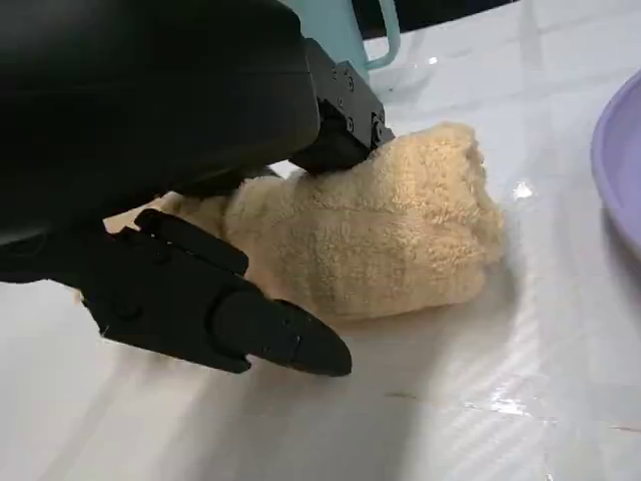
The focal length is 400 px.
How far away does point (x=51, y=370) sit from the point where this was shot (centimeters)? 26.3 centimeters
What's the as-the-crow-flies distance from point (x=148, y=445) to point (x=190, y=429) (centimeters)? 2.4 centimeters
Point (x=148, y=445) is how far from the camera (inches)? 7.5 inches
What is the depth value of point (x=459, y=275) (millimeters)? 140 millimeters
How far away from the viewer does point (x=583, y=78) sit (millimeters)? 239 millimeters
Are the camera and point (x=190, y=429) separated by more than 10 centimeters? yes
